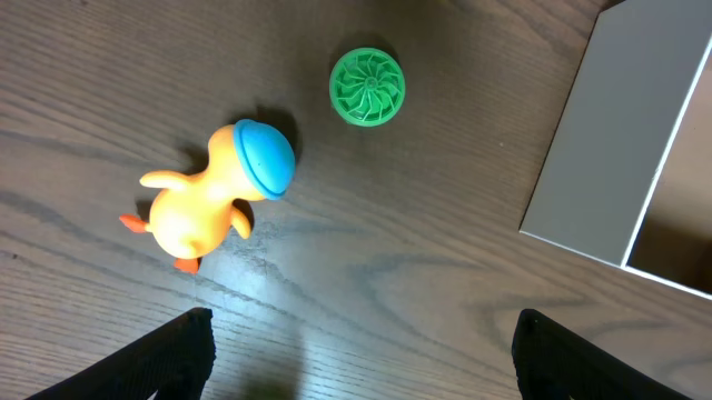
Q1. With the camera held level facing north, which way from centre lies the orange duck toy, west or east?
[A] west [B] east
A1. A

Q2. Does the orange duck toy lie within pixel columns 0 to width / 2?
[A] yes [B] no
A2. A

